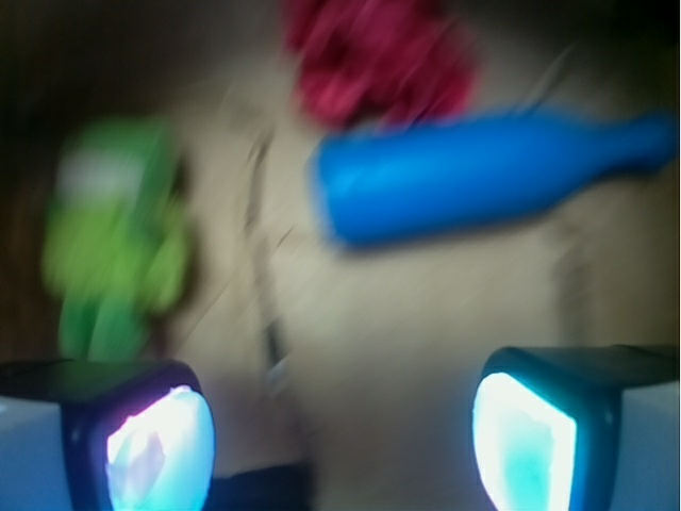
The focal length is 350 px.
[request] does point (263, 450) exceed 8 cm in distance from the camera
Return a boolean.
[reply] true
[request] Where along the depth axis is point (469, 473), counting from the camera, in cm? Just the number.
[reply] 11.7
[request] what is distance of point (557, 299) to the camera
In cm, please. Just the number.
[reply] 11.7
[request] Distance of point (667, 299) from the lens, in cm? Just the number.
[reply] 11.2
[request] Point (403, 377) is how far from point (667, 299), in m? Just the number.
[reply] 0.099
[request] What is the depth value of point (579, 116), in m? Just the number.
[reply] 0.119
